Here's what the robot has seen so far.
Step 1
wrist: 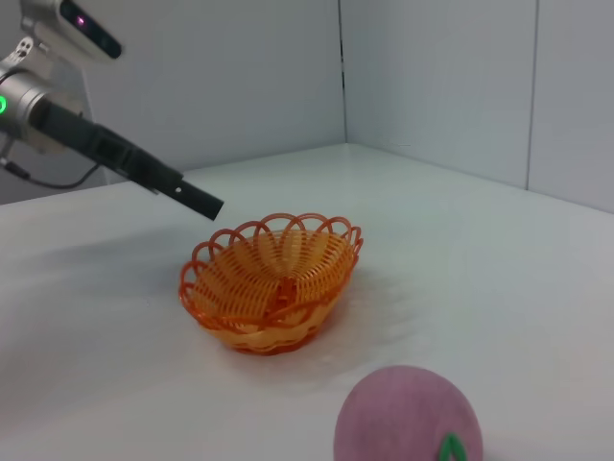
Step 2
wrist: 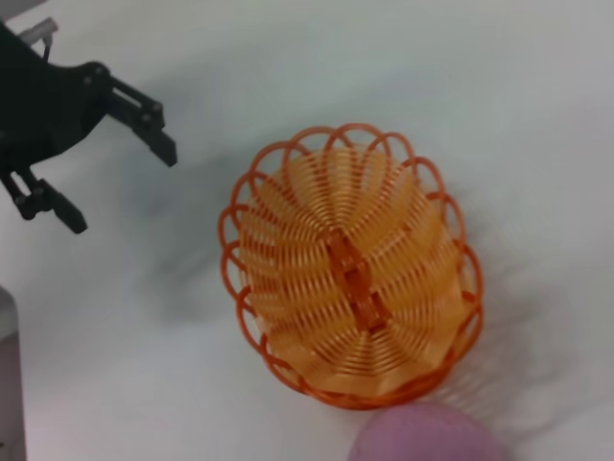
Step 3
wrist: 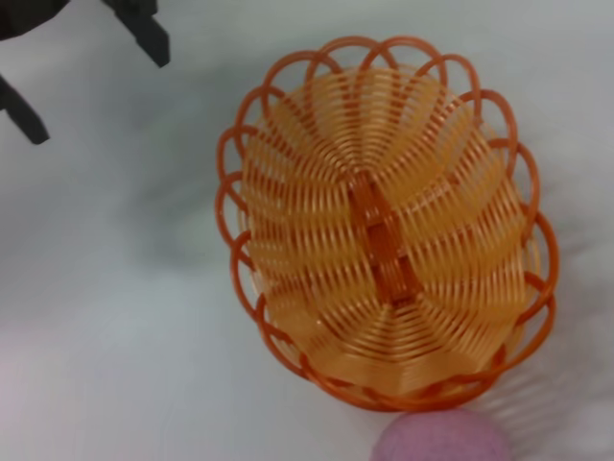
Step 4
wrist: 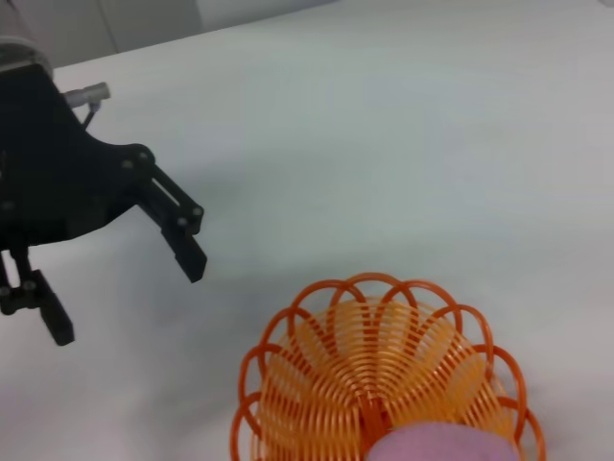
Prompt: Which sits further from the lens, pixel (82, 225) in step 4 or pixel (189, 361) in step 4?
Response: I think pixel (189, 361) in step 4.

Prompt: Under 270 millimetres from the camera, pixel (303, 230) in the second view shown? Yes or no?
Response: No.

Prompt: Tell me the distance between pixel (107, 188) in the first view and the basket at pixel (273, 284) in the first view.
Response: That's roughly 476 millimetres.

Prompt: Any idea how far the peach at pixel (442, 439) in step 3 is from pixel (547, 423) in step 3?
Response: Just about 59 millimetres.

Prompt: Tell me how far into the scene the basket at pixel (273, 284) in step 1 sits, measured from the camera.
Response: Maybe 429 millimetres.

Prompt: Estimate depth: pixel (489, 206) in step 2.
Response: That's 340 millimetres.

